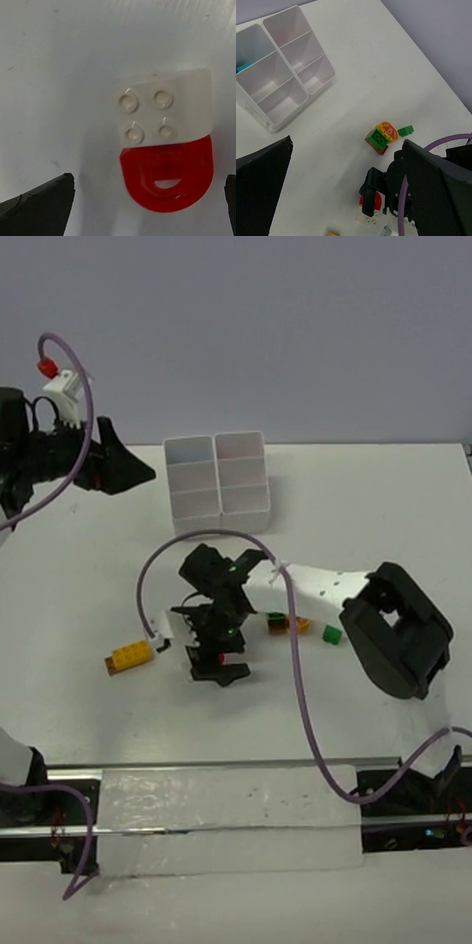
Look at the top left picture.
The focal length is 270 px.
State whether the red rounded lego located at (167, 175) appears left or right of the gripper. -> Right
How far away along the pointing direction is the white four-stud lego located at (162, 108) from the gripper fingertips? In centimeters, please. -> 1.0 cm
